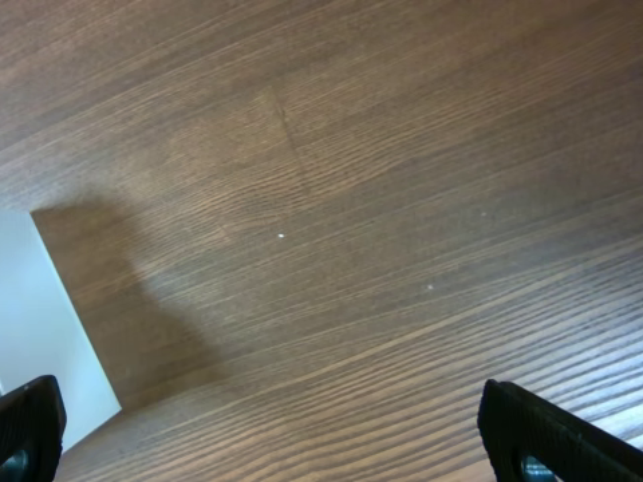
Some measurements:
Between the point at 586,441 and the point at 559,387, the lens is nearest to the point at 586,441.
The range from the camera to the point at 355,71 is 344 millimetres.
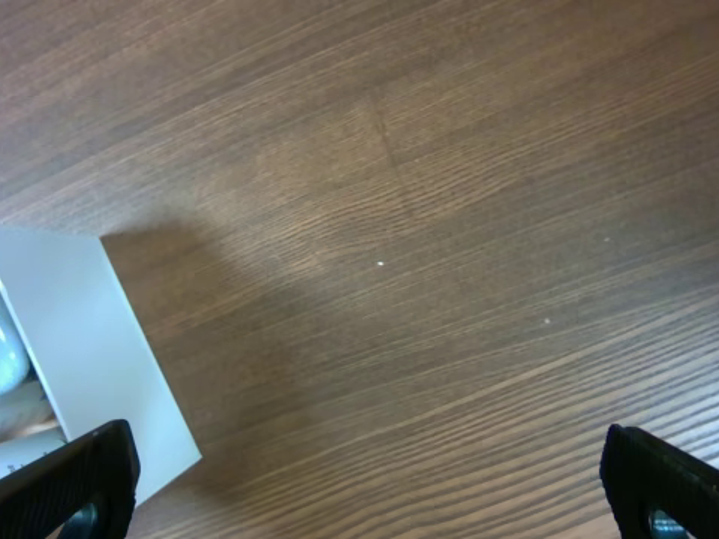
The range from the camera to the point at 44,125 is 386 millimetres.
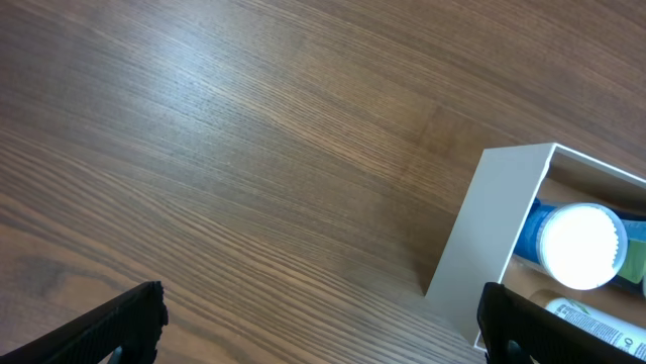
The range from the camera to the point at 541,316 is 71 millimetres.
